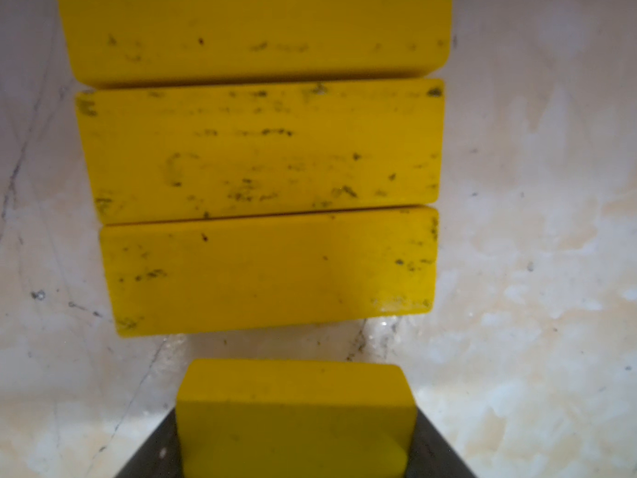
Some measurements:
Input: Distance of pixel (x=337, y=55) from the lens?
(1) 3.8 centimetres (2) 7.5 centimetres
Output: (2) 7.5 centimetres
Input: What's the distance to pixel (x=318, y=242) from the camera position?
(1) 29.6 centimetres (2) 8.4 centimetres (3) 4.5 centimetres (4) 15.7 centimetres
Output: (2) 8.4 centimetres
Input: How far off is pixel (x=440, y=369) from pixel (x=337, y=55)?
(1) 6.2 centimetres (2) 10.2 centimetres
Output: (2) 10.2 centimetres
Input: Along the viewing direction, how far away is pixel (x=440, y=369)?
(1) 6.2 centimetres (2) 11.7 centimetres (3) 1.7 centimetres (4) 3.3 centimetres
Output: (2) 11.7 centimetres
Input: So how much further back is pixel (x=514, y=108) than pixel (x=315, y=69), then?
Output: 2.5 centimetres.
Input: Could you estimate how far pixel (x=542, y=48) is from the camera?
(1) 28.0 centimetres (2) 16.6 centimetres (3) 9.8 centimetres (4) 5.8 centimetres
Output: (3) 9.8 centimetres
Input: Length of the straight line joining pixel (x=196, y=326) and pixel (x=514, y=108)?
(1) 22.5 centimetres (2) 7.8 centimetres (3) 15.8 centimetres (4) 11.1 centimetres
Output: (4) 11.1 centimetres
